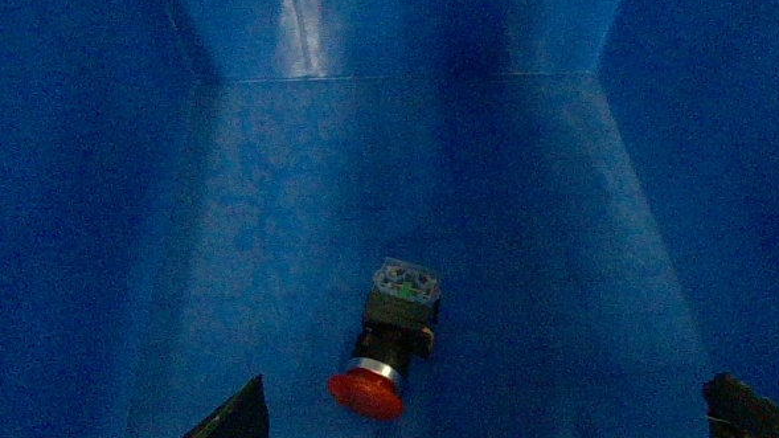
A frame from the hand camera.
Prompt: If every pixel's y were replaced by height minus y, which side would the deep blue container at column 556, row 293 land on, left or right?
Response: right

Prompt: In a left-to-right scan of the image, is the deep blue container at column 556, row 293 met before or after the midpoint?
Response: after

